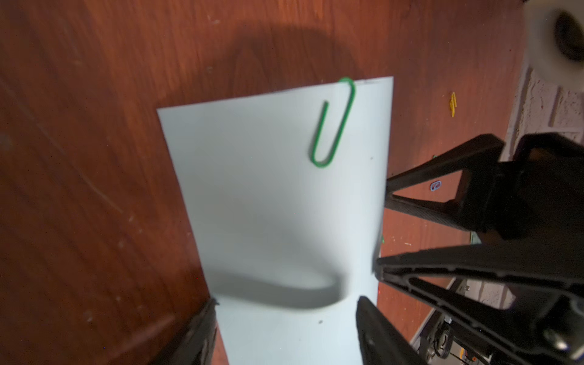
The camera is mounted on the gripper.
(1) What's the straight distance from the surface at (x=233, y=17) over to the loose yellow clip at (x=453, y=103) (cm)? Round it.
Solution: approx 25cm
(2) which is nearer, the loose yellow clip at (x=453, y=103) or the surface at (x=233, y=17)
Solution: Looks like the surface at (x=233, y=17).
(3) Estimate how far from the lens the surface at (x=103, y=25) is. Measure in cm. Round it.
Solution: Its depth is about 6cm.
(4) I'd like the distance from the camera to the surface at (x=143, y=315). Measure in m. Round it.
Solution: It's 0.08m away.
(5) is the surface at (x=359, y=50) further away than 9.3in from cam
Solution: No.
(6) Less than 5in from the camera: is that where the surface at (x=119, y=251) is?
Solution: Yes.
